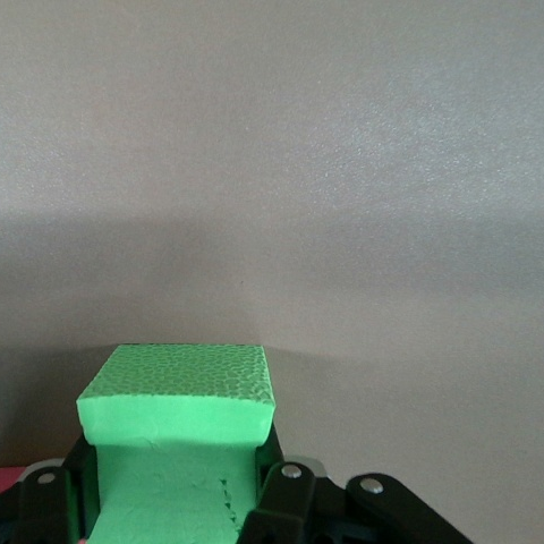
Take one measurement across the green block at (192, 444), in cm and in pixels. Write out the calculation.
True size ≈ 4.9 cm
Opposite edges: (94, 444), (260, 444)
Size in pixels = 260 − 94 = 166 px
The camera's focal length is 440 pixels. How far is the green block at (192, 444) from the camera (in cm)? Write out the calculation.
Distance from the camera = focal length × true size ÷ size in pixels = 440 × 4.9 ÷ 166 = 13.0 cm
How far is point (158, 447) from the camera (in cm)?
12.9
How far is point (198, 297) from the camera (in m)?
0.179
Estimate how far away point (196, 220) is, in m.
0.175
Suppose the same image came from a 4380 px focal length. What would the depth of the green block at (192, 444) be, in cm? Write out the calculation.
Distance from the camera = focal length × true size ÷ size in pixels = 4380 × 4.9 ÷ 166 = 129.3 cm
